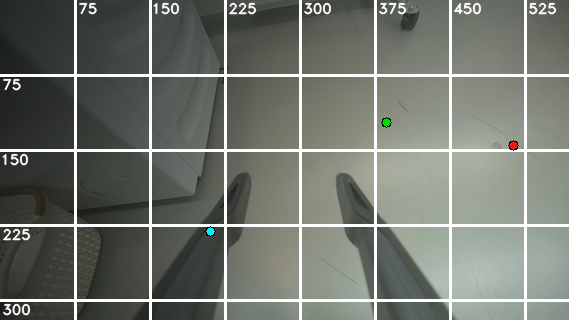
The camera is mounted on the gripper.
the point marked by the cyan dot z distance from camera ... 76 mm
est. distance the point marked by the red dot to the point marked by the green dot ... 248 mm
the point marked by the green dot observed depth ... 500 mm
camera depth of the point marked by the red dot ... 414 mm
